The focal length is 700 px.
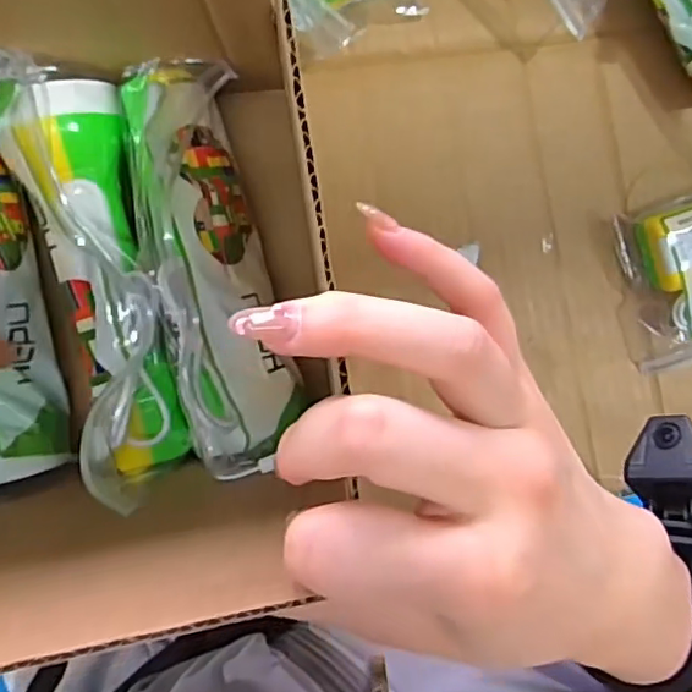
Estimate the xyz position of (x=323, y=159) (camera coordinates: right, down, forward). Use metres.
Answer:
(-0.009, -0.098, 0.358)

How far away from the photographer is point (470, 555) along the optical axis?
0.516 ft

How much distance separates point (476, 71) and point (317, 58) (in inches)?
3.39

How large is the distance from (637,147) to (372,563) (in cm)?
30.6

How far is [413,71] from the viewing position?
0.359m

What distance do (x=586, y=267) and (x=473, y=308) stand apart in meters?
0.218

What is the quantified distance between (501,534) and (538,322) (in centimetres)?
23.4

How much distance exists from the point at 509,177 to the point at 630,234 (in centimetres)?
7.2

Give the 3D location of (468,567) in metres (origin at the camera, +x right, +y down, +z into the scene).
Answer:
(0.029, 0.048, 0.157)

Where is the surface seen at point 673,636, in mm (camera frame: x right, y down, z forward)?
(116, 101, 240)

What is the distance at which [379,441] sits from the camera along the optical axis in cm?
15.0

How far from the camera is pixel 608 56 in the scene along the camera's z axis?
14.21 inches

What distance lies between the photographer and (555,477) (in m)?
0.175

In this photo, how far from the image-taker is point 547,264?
37.1cm

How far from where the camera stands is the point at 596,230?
1.214ft

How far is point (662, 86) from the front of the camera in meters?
0.356

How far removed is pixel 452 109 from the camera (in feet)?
1.183

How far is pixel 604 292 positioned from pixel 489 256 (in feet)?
0.239
